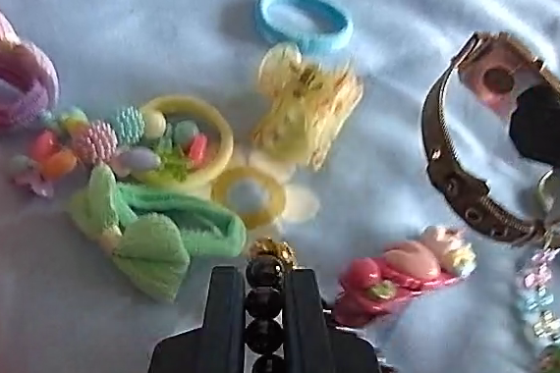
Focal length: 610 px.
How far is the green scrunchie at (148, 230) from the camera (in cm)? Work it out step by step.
Actual span ~ 3.9 cm
Edge pixels: (99, 164), (193, 257)
Span in pixels = sqrt((193 - 99)**2 + (257 - 164)**2) = 132 px
Distance from the camera = focal length * actual span / span in pixels = 610 * 3.9 / 132 = 18.0 cm
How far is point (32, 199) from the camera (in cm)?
18.3
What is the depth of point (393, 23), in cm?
26.3
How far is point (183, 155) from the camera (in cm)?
19.7
